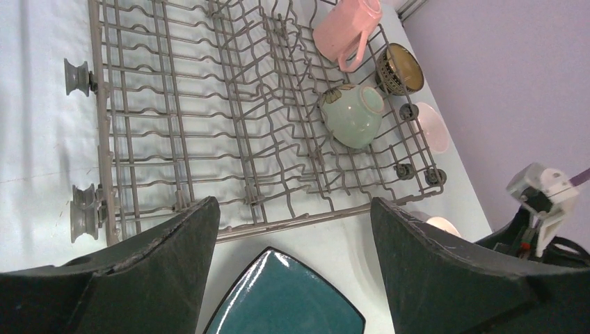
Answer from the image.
[INFO] pixel of the dark teal square plate: (285,298)
[INFO] pink mug pixel: (344,28)
